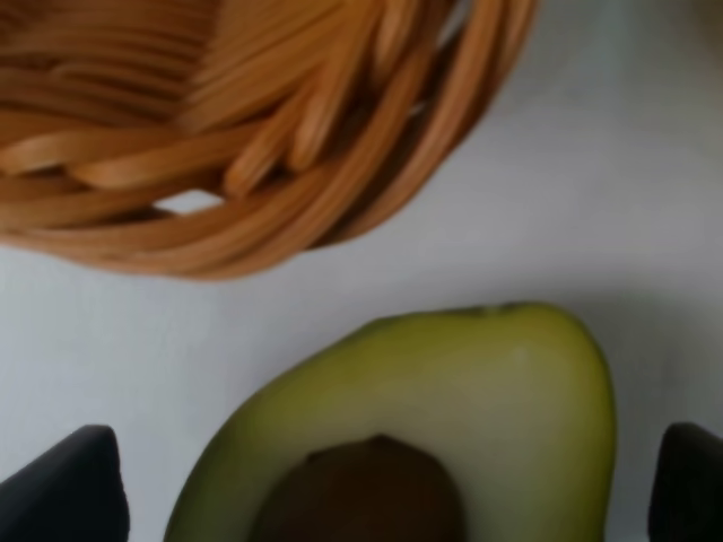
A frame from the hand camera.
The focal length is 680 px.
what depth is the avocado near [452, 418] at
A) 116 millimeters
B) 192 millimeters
A)
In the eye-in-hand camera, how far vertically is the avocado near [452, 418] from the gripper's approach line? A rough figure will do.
up: 8 millimeters
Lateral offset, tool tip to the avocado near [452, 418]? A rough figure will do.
right: 11 millimeters
